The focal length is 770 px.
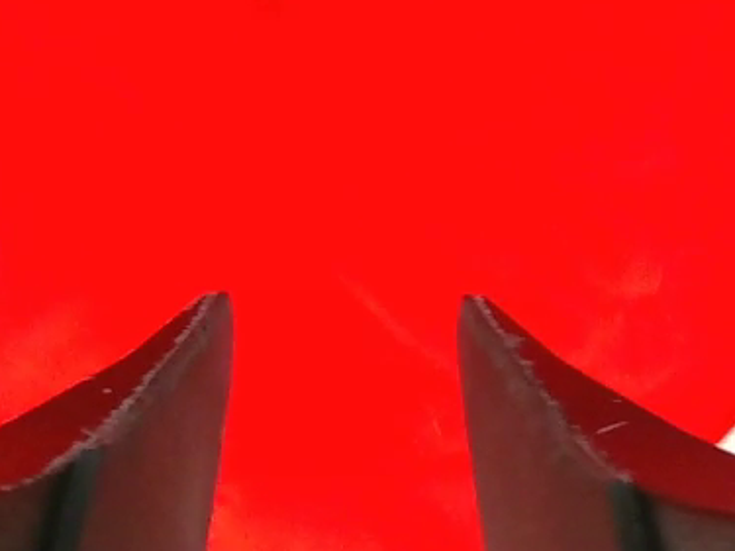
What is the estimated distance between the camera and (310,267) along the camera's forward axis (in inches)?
9.64

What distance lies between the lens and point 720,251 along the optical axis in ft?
0.801

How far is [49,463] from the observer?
7.0 cm

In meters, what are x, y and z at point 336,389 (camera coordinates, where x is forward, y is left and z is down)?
(0.271, 0.011, 0.041)

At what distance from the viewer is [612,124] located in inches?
8.68

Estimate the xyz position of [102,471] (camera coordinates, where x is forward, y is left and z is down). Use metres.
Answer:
(0.076, 0.028, 0.020)

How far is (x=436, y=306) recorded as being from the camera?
251 mm

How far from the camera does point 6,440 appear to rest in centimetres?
8.0

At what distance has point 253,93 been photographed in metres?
0.215

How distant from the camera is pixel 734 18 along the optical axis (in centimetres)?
20.6

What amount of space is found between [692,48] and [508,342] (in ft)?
0.456

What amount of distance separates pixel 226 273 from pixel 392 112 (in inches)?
3.05

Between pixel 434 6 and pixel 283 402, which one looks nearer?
pixel 434 6

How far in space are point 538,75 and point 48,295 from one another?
0.582 ft

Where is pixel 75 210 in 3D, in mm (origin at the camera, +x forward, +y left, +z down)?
(236, 94, -21)

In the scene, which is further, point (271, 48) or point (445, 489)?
point (445, 489)

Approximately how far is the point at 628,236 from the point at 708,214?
0.025 meters

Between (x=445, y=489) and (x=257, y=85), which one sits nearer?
(x=257, y=85)

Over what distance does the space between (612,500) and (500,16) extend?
16.4 centimetres

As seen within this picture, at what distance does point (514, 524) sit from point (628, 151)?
152mm

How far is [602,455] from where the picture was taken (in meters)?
0.076
